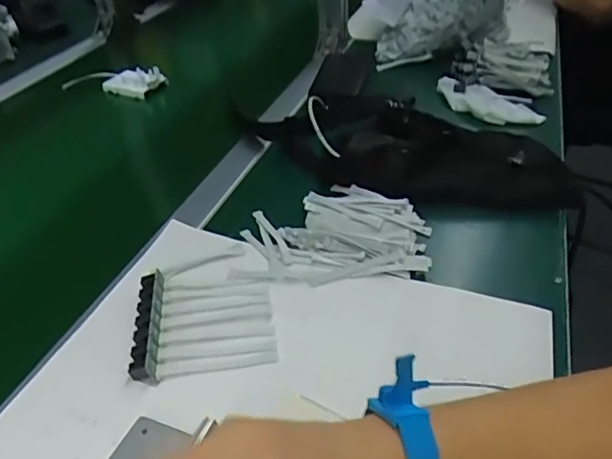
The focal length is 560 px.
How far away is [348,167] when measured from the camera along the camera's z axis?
0.63 meters

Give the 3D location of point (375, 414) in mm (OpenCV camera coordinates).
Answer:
(39, 105, 314)

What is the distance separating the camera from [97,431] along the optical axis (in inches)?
15.02

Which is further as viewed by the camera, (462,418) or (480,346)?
(480,346)

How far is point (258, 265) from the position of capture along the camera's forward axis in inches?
20.49

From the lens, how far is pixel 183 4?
4.259ft

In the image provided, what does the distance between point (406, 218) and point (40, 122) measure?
3.318 feet

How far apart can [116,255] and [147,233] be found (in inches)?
4.05

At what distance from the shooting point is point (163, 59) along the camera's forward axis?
139.5 cm

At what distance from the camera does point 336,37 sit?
0.98 meters

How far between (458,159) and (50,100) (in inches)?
38.10

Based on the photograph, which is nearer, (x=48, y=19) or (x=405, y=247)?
(x=405, y=247)

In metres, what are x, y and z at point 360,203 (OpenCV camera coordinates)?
(0.057, -0.027, 0.578)

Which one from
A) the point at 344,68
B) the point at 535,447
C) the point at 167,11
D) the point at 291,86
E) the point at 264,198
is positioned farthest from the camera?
the point at 167,11

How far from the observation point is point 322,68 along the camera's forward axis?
1001 mm

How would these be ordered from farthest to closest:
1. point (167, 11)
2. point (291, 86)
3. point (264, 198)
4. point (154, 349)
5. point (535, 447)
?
point (167, 11)
point (291, 86)
point (264, 198)
point (154, 349)
point (535, 447)

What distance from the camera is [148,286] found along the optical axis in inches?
19.02

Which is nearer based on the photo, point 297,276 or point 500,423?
point 500,423

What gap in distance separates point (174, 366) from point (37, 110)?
1.02 m

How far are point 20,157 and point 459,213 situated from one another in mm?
1082

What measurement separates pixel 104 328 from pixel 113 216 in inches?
38.65

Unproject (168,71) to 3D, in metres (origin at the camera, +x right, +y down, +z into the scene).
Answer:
(-0.352, -0.406, 1.424)

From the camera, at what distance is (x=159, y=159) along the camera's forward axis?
1.28 metres
